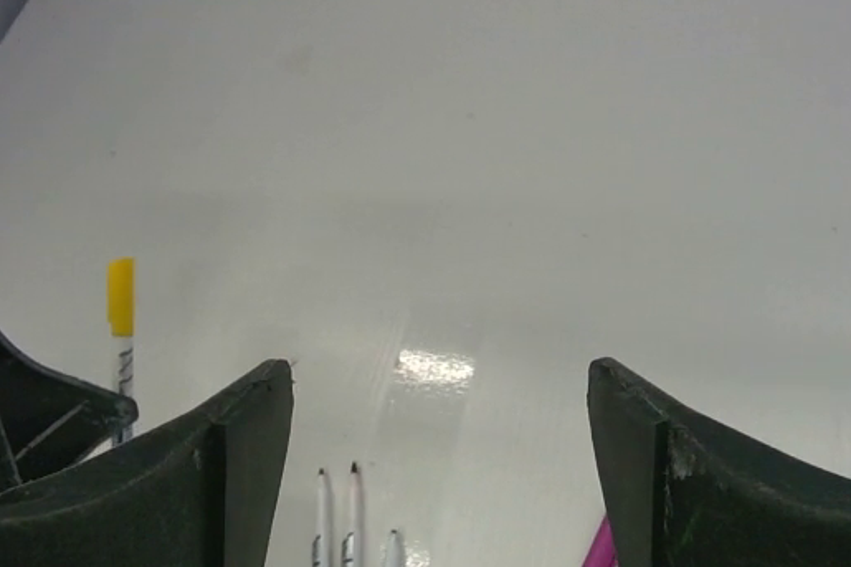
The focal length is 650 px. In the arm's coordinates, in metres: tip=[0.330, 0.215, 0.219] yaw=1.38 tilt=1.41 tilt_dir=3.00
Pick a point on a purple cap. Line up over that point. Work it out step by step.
Purple cap: at (600, 561)
Going straight down, the gripper lands at: (558, 528)
Offset right in the picture: about 0.020 m
Offset up in the picture: about -0.017 m
Picture right, in the arm's axes = (cos(yaw), sin(yaw)) = (cos(1.38), sin(1.38)) = (0.190, 0.982)
Picture up, in the arm's axes = (-sin(yaw), cos(yaw)) = (-0.982, 0.190)
Move = offset right * picture right + offset up * picture up = 0.020 * (0.190, 0.982) + (-0.017) * (-0.982, 0.190) = (0.020, 0.016) m
New position = tip + move = (0.330, 0.215) + (0.020, 0.016) = (0.350, 0.231) m
Distance to move = sqrt(0.020^2 + 0.016^2) = 0.026 m
Lined up to begin with (within 0.02 m)? 0.026 >= 0.02, so no
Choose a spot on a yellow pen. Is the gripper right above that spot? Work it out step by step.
Yellow pen: at (123, 270)
Going straight down, the gripper lands at: (558, 528)
Offset right in the picture: about -0.207 m
Offset up in the picture: about 0.126 m
Picture right, in the arm's axes = (cos(yaw), sin(yaw)) = (cos(1.38), sin(1.38)) = (0.190, 0.982)
Picture up, in the arm's axes = (-sin(yaw), cos(yaw)) = (-0.982, 0.190)
Move = offset right * picture right + offset up * picture up = -0.207 * (0.190, 0.982) + 0.126 * (-0.982, 0.190) = (-0.163, -0.179) m
New position = tip + move = (0.330, 0.215) + (-0.163, -0.179) = (0.167, 0.036) m
Distance to move = sqrt((-0.163)^2 + (-0.179)^2) = 0.242 m
Lined up (within 0.02 m)? 0.242 >= 0.02, so no
